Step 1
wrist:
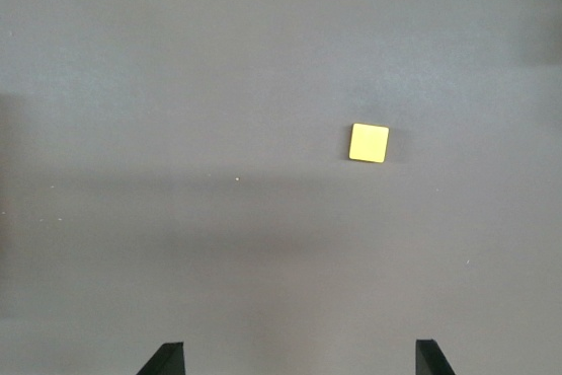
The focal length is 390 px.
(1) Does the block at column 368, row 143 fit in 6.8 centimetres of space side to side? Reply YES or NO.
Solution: YES
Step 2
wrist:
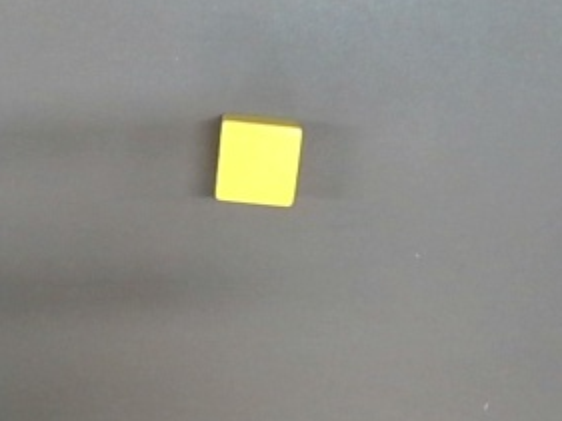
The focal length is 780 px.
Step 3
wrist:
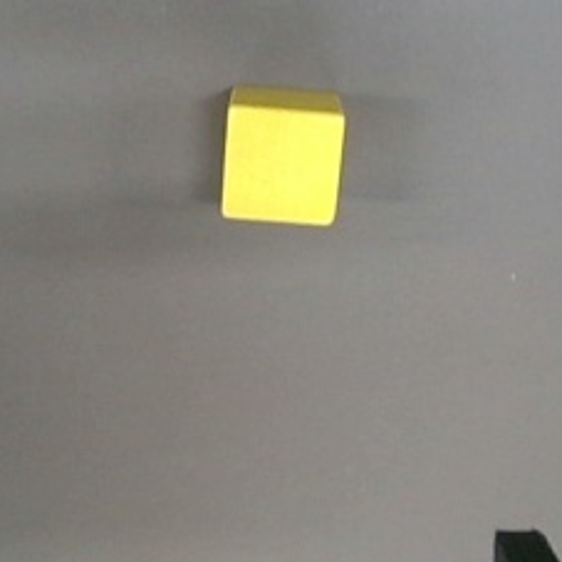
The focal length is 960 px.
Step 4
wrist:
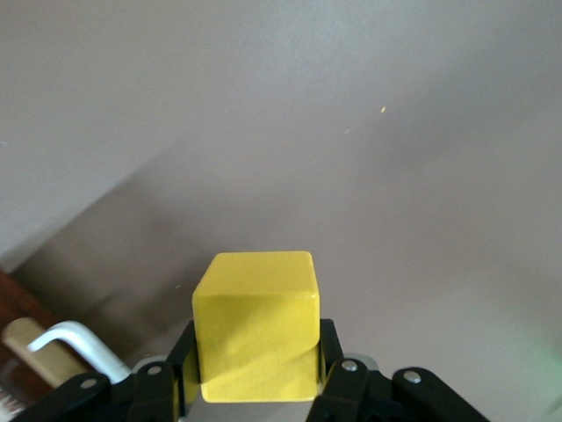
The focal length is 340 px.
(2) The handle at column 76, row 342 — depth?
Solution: 25.7 centimetres
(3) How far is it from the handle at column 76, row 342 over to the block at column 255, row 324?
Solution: 19.8 centimetres
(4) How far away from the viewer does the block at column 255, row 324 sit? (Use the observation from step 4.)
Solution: 13.6 centimetres
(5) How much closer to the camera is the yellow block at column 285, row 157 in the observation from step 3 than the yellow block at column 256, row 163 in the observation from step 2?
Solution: 6.9 centimetres
